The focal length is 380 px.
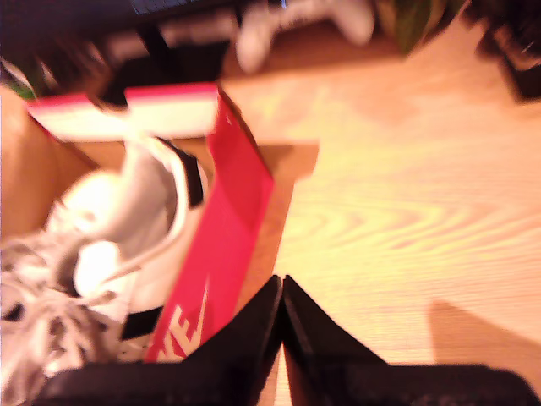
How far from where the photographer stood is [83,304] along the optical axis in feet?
0.69

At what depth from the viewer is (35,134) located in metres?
0.33

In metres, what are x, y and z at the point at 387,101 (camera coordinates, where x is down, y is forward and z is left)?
(-0.096, 0.361, -0.105)

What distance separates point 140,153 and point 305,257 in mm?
140

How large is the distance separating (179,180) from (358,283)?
141 millimetres

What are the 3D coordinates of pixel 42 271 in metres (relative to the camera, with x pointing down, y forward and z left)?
(0.040, 0.224, 0.135)

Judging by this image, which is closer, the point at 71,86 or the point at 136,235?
the point at 136,235

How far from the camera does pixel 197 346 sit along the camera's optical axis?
0.24 metres

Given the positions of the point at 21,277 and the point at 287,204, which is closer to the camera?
the point at 21,277

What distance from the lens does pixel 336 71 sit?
16.22 inches

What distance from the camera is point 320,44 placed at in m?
0.45

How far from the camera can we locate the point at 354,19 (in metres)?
0.41

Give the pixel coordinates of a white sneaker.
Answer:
(127,246)

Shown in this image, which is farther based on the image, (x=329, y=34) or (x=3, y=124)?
(x=329, y=34)

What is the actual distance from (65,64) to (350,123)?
44.8 centimetres

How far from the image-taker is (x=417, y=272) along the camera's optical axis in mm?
257

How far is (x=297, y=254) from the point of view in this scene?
0.30 m
